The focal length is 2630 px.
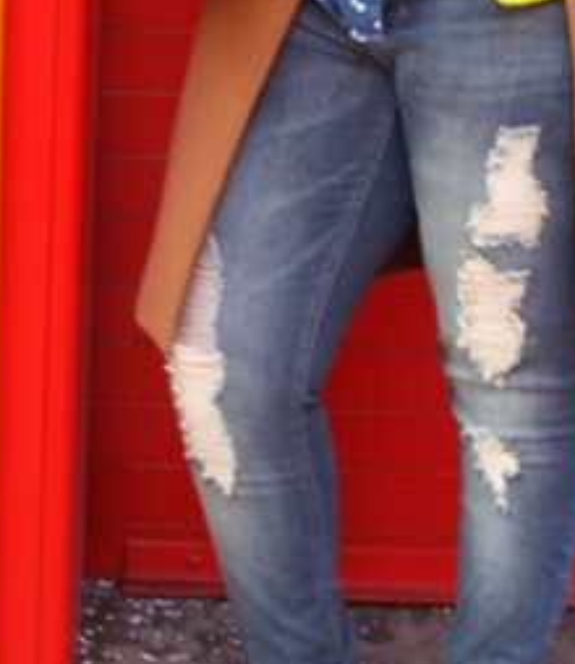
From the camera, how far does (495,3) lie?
284cm

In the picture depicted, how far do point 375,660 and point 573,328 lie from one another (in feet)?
3.34

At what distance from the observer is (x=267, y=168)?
2.96 metres

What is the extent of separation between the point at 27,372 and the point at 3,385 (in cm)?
3

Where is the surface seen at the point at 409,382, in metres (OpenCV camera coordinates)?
(0.18, 0.07, 3.89)

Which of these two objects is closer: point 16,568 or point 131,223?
point 16,568

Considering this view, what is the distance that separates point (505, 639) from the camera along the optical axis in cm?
305

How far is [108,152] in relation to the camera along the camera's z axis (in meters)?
3.77

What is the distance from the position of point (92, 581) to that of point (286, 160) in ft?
4.07

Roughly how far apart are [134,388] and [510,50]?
1.20m

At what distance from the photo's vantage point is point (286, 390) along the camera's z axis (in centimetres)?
300

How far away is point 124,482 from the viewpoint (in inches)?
155

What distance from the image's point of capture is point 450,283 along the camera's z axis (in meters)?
2.94

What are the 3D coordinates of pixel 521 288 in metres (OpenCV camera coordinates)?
(0.26, -0.05, 2.92)

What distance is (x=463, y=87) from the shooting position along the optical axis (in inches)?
113

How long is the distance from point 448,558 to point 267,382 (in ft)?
3.50

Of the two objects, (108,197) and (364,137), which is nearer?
(364,137)

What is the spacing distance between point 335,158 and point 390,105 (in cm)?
9

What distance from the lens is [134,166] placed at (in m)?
3.78

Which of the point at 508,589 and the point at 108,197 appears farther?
the point at 108,197

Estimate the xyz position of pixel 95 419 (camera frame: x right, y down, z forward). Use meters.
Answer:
(-0.28, 0.13, 3.90)
